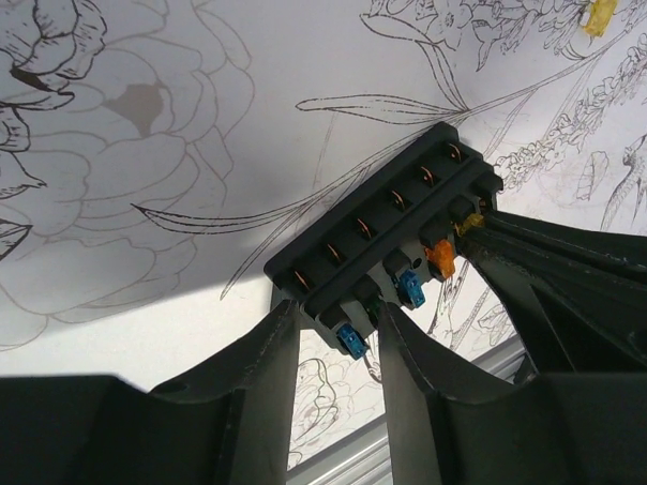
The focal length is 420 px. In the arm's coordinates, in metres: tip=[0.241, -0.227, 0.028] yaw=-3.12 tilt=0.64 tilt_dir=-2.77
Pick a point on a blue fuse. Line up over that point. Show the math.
Blue fuse: pixel (350, 339)
Where the gripper would land: (325, 309)
Offset right in the picture ≈ 0.006 m
Offset up in the picture ≈ -0.012 m
Picture right, in the arm's axes = (cos(yaw), sin(yaw)) = (cos(-3.12), sin(-3.12)) = (-1.000, -0.022)
Picture up, in the arm's axes = (-sin(yaw), cos(yaw)) = (0.022, -1.000)
Move = offset right × picture right + offset up × picture up = 0.006 × (-1.000, -0.022) + (-0.012) × (0.022, -1.000) = (-0.006, 0.012) m
New position = tip + move = (0.241, -0.227) + (-0.006, 0.012) = (0.235, -0.215) m
Length of the move = √((-0.006)² + 0.012²) = 0.013 m
Lined up already (within 0.02 m)? 0.013 < 0.02, so yes
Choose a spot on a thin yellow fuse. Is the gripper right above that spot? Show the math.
Thin yellow fuse: pixel (596, 20)
Where the gripper would land: (325, 309)
Offset right in the picture ≈ 0.163 m
Offset up in the picture ≈ 0.075 m
Picture right, in the arm's axes = (cos(yaw), sin(yaw)) = (cos(-3.12), sin(-3.12)) = (-1.000, -0.022)
Picture up, in the arm's axes = (-sin(yaw), cos(yaw)) = (0.022, -1.000)
Move = offset right × picture right + offset up × picture up = 0.163 × (-1.000, -0.022) + 0.075 × (0.022, -1.000) = (-0.161, -0.079) m
New position = tip + move = (0.241, -0.227) + (-0.161, -0.079) = (0.080, -0.306) m
Length of the move = √((-0.161)² + (-0.079)²) = 0.179 m
Lined up (within 0.02 m)? 0.179 ≥ 0.02, so no
